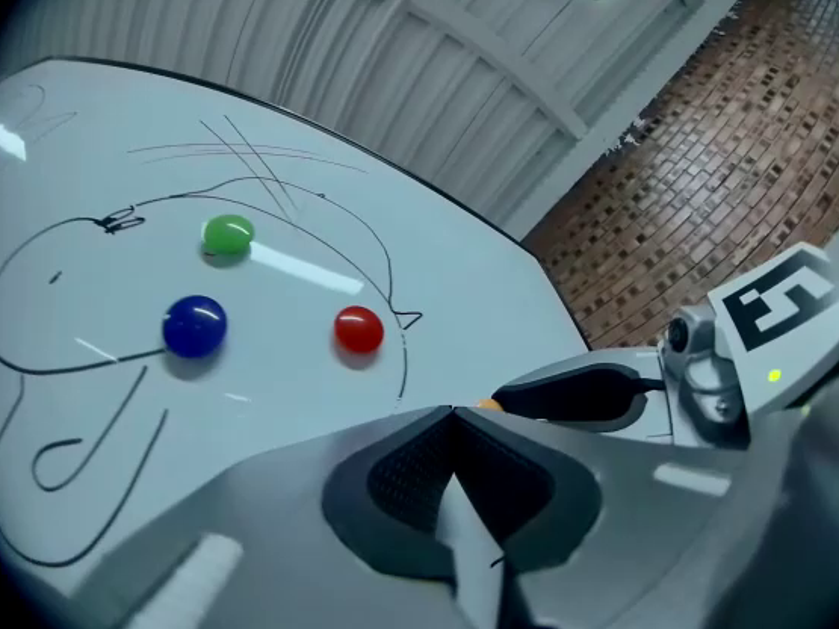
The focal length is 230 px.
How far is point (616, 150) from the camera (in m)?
0.965
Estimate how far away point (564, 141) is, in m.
1.350
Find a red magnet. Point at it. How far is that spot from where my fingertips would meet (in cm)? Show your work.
Where the fingertips would meet: pixel (462, 400), depth: about 11.0 cm
Red magnet: pixel (360, 333), depth: about 11.7 cm
Ahead = object depth - fingertip depth = 11.7 - 11.0 = 0.7 cm
Right of the fingertips: about -5.4 cm
Down from the fingertips: about -3.3 cm
Straight-line distance = sqrt(ahead^2 + right^2 + down^2) = sqrt(0.7^2 + (-5.4)^2 + (-3.3)^2) = 6.4 cm
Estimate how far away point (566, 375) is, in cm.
13.0
